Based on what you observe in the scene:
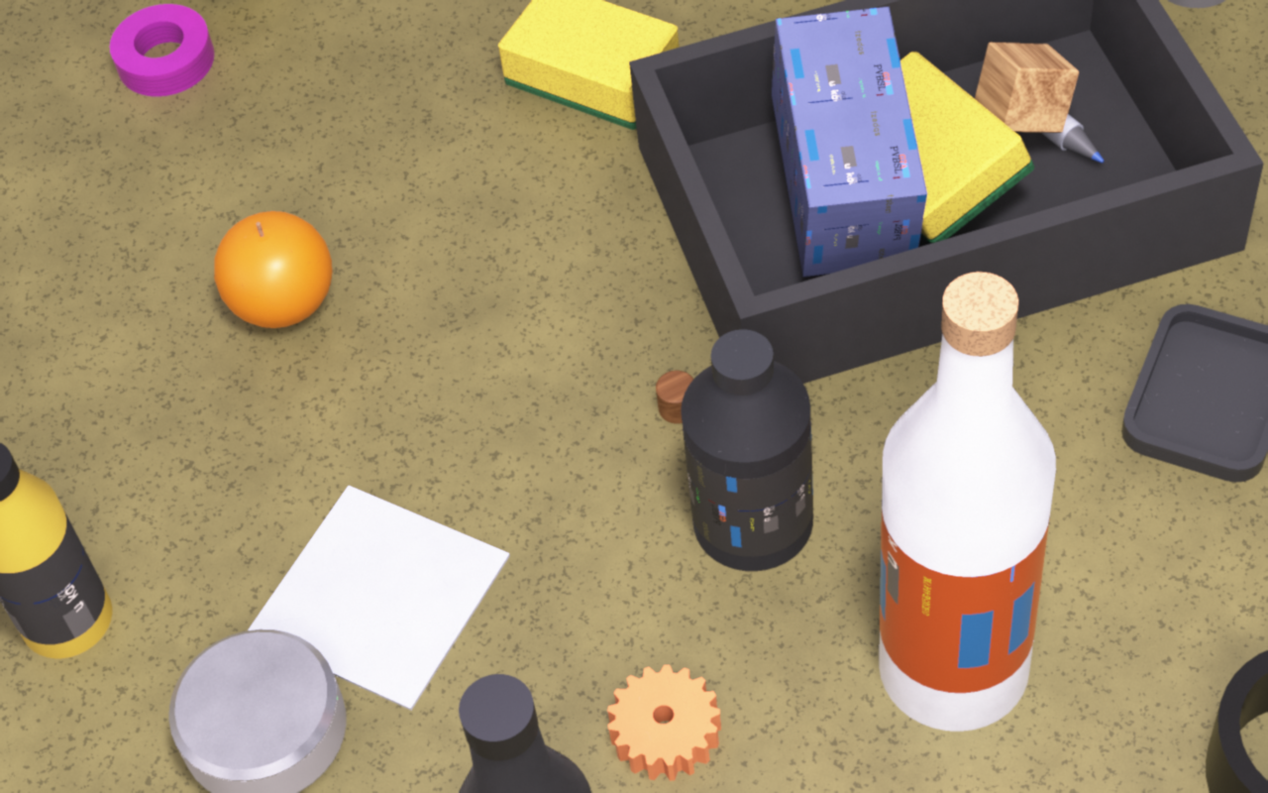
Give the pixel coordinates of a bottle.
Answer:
(964, 523)

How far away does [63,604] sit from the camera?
1.17 m

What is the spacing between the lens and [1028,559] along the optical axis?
40.29 inches

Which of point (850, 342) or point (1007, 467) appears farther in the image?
point (850, 342)

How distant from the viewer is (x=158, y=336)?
1.32 m

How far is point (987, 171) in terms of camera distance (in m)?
1.26

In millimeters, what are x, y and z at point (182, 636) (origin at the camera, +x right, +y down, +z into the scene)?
(-239, 127, 1205)

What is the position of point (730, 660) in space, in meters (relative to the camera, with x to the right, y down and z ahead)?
(0.050, 0.136, 1.170)

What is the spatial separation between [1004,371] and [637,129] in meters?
0.48

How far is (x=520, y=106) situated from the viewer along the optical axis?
4.613 ft

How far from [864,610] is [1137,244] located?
0.865 ft

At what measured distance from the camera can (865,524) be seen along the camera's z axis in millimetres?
1211

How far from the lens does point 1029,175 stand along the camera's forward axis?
4.390 ft

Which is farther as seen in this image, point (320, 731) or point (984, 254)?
point (984, 254)

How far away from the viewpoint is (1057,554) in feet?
3.91

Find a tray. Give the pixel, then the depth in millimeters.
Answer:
[1203,395], 1239 millimeters

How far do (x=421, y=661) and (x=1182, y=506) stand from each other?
16.07 inches

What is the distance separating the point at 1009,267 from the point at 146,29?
1.897 ft

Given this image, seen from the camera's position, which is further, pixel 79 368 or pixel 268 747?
pixel 79 368
